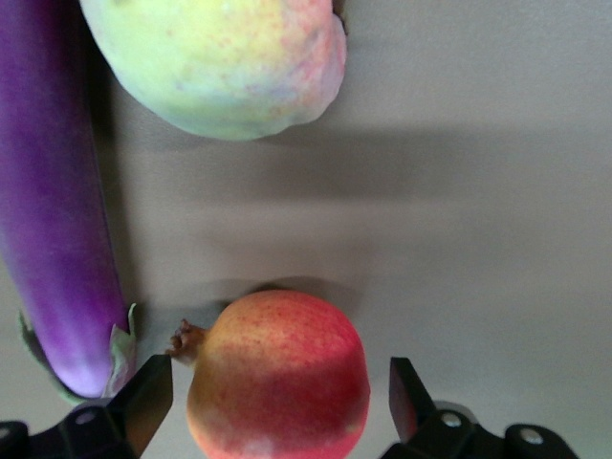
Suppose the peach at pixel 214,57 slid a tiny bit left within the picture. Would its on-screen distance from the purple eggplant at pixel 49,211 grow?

No.

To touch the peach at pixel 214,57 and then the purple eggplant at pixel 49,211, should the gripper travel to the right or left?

Left.

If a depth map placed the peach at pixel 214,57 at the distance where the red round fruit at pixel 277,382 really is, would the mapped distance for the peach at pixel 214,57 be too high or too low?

Too high.

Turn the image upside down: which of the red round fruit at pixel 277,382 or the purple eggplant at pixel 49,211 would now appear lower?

The purple eggplant.

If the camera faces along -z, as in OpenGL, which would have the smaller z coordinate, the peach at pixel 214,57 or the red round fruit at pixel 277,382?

The red round fruit.

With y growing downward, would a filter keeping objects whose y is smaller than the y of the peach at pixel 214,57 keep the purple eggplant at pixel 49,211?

No.

